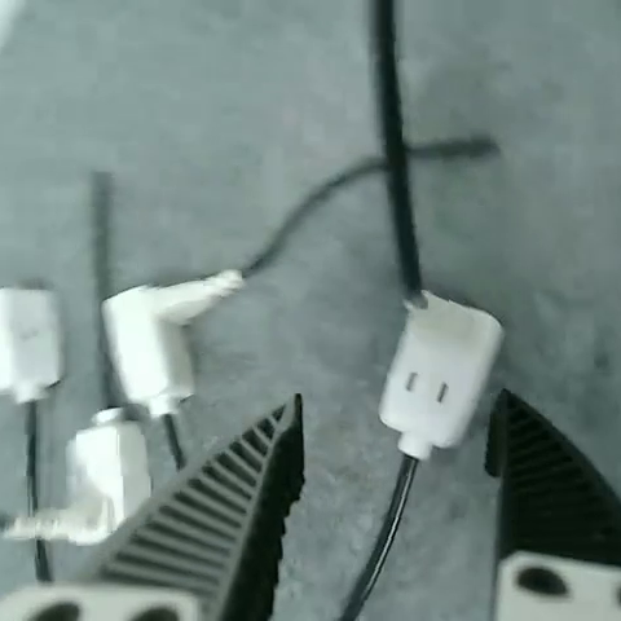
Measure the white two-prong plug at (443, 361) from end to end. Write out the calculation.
True span ≈ 5.6 cm
Endpoints: (412, 455), (462, 305)
Span in pixels = sqrt((462 - 412)^2 + (455 - 305)^2) = 158 px
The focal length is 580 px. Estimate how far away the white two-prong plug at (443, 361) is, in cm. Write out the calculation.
Distance from the camera = focal length * true span / span in pixels = 580 * 5.6 / 158 = 20.6 cm
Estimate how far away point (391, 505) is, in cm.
22.1
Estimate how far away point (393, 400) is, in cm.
20.8
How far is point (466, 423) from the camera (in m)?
0.213
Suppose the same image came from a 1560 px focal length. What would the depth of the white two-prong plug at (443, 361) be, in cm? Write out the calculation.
Distance from the camera = focal length * true span / span in pixels = 1560 * 5.6 / 158 = 55.3 cm
